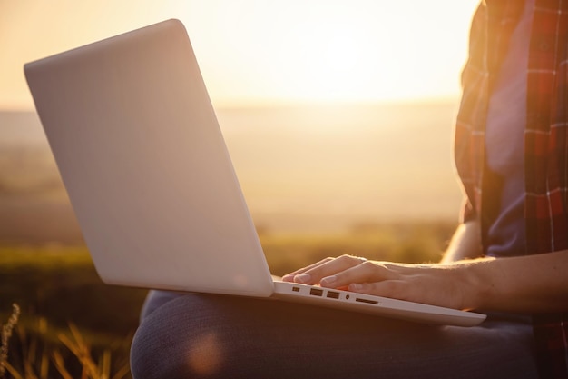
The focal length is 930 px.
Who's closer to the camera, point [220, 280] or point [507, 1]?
Point [220, 280]
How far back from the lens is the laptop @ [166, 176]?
78.3 centimeters
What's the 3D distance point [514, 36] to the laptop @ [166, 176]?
46.7 centimeters
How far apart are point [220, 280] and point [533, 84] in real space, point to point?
40.8 centimeters
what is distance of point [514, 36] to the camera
103.8 centimeters
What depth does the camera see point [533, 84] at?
96.0 centimeters
